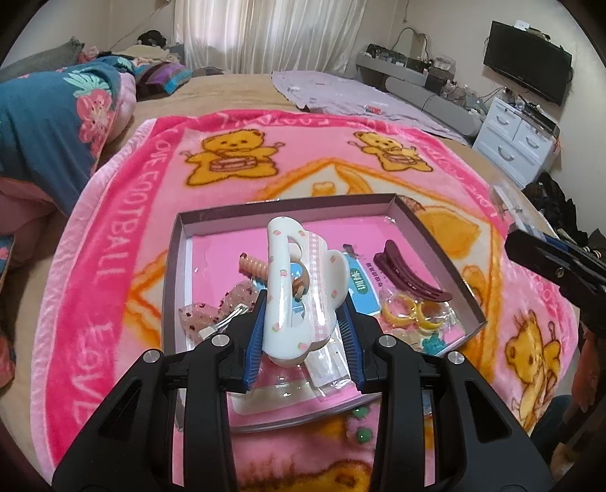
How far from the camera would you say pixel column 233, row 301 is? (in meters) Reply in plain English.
The z-distance from the camera to pixel column 233, row 301 is 0.195 m.
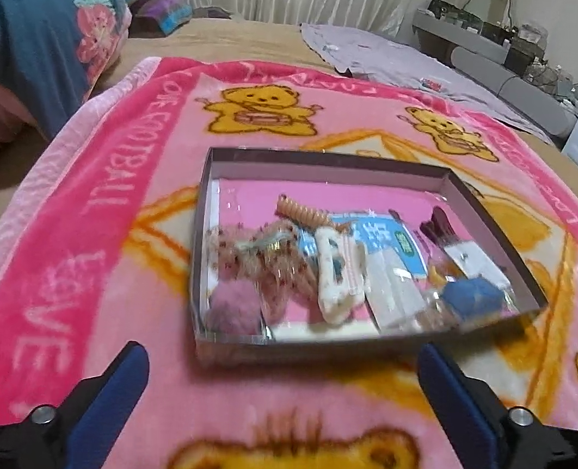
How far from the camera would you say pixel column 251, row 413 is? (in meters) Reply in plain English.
The z-distance from the camera to pixel column 251, row 413 is 0.180 m.
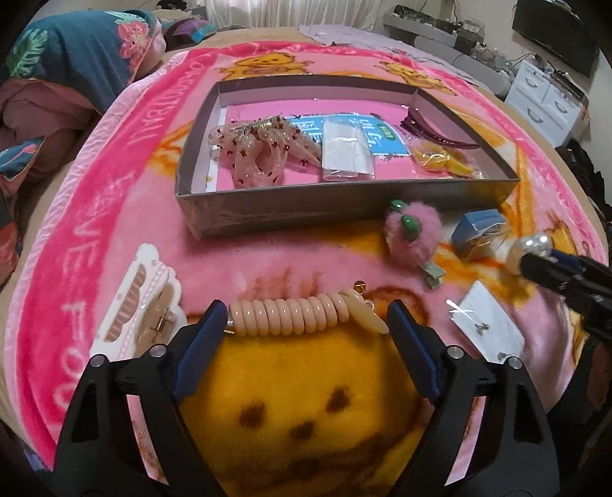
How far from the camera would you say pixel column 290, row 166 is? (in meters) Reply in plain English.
The z-distance from the camera to pixel column 290, row 166 is 0.183 m.
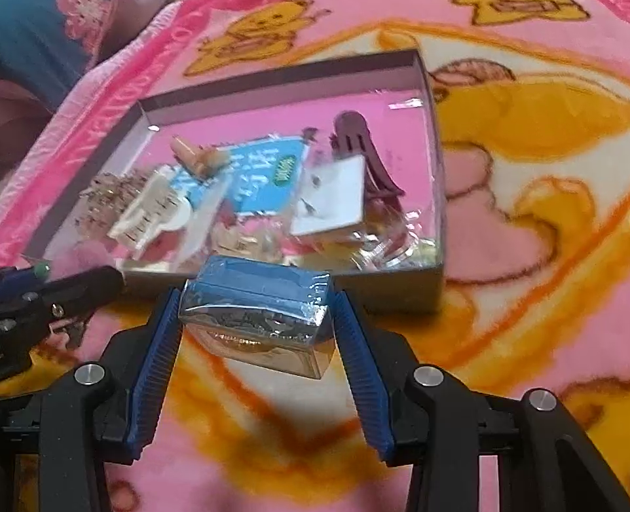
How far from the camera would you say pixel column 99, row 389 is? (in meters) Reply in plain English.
The z-distance from the camera to pixel column 99, row 389 is 0.068 m.
